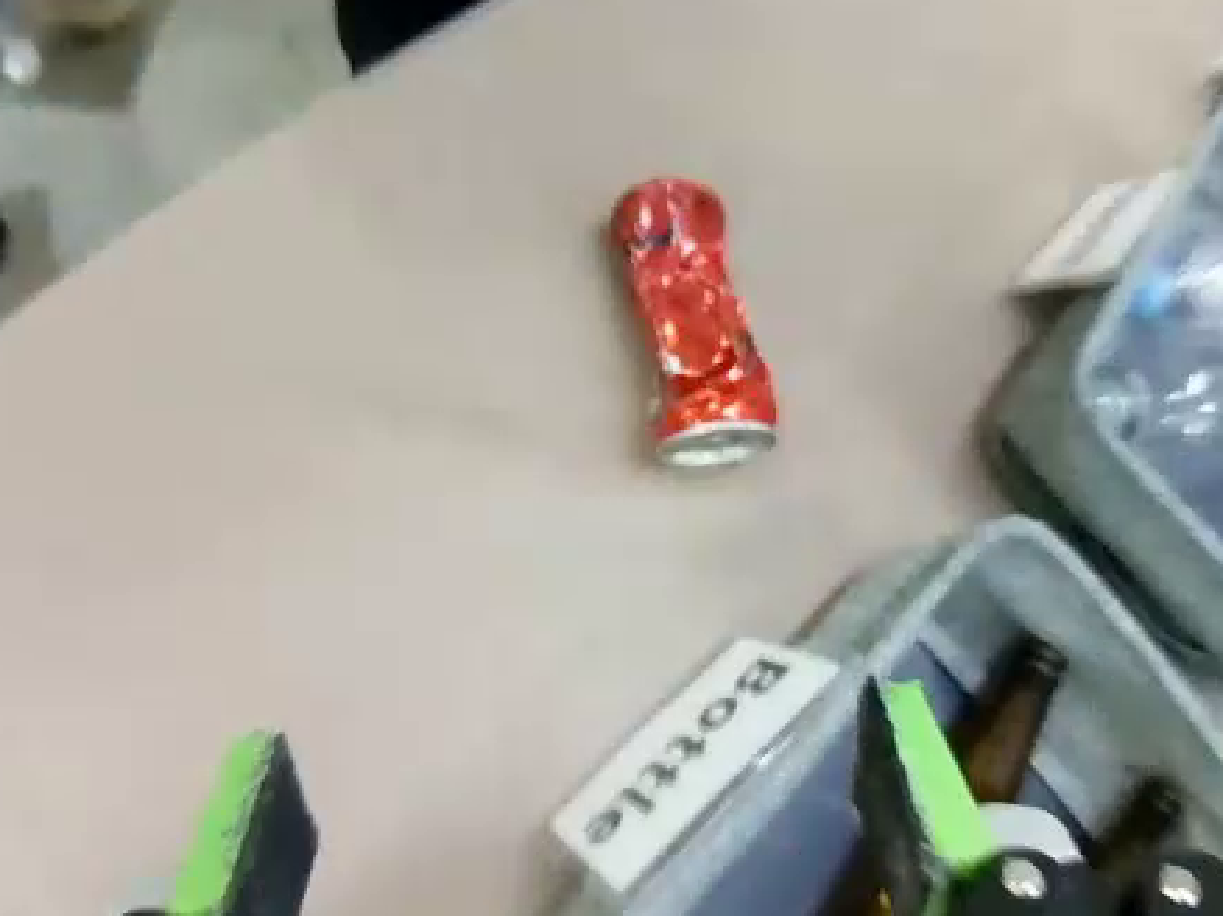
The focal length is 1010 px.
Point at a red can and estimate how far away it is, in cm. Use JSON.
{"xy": [716, 395], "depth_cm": 40.2}
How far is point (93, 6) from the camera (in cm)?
141.3
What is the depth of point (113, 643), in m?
0.380
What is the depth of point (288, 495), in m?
0.409
